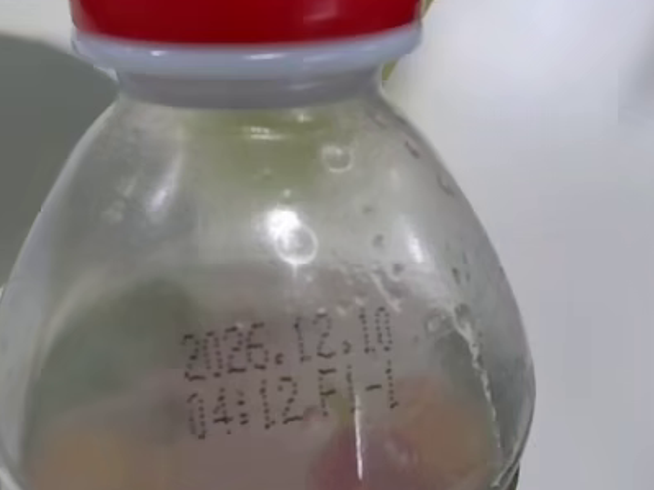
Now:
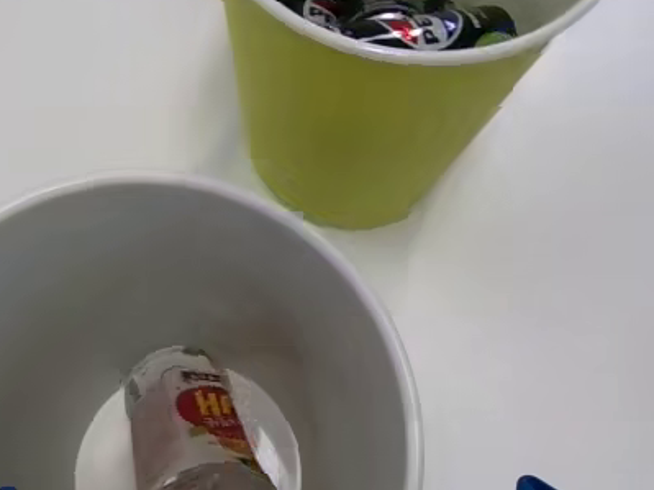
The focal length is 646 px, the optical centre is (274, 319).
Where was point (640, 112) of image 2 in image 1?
[564, 114]
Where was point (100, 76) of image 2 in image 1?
out of view
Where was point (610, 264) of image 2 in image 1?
[506, 247]
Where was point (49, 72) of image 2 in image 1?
out of view
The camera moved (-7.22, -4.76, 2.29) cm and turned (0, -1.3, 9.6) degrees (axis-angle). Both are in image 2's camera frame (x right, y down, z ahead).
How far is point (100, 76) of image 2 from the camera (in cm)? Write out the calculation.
Match in image 1: out of view, so can't triangulate
Depth by eye ≈ 52.2 cm
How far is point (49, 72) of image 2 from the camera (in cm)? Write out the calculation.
Match in image 1: out of view, so can't triangulate
Depth by eye ≈ 52.2 cm
